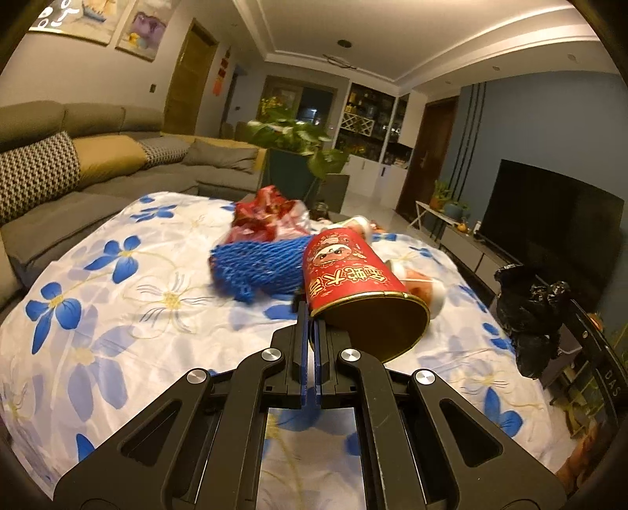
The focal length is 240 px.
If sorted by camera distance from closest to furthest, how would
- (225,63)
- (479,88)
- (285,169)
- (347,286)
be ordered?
(347,286) → (285,169) → (479,88) → (225,63)

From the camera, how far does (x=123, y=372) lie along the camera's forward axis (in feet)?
0.408

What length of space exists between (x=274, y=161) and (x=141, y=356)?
0.572 m

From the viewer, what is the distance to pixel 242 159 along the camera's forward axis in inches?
75.73

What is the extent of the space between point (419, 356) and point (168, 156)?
2.083 meters

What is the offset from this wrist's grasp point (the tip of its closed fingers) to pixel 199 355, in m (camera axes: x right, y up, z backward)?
(-0.095, -0.054, -0.042)

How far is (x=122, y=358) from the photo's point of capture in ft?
0.435

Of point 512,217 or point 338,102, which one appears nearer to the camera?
point 512,217

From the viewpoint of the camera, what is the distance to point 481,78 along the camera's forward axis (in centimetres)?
192.8

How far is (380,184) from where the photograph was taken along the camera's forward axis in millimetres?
4688

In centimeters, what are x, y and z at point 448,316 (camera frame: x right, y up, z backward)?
(19.4, -9.3, -29.1)

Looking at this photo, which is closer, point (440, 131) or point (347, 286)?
point (347, 286)

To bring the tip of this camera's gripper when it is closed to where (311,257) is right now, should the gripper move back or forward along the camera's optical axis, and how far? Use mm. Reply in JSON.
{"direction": "forward", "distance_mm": 21}

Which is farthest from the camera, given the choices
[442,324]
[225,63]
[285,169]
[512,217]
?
[225,63]

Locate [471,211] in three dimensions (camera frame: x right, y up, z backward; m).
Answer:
(1.891, 0.467, -2.364)

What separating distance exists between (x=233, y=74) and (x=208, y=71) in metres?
1.096

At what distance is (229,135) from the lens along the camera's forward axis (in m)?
3.922

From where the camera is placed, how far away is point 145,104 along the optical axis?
1.598 m

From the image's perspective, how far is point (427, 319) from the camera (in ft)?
0.374

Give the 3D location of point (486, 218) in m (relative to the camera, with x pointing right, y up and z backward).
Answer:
(1.740, 0.317, -1.904)

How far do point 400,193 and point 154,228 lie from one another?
184.79 inches

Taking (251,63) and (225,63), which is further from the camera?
(251,63)

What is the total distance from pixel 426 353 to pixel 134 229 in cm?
43.7

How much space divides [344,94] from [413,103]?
4.755ft

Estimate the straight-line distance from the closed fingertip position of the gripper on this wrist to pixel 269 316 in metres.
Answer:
0.129

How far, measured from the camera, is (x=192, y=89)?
241.7 cm

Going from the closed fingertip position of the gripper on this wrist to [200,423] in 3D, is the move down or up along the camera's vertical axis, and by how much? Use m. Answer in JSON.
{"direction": "down", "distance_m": 0.017}
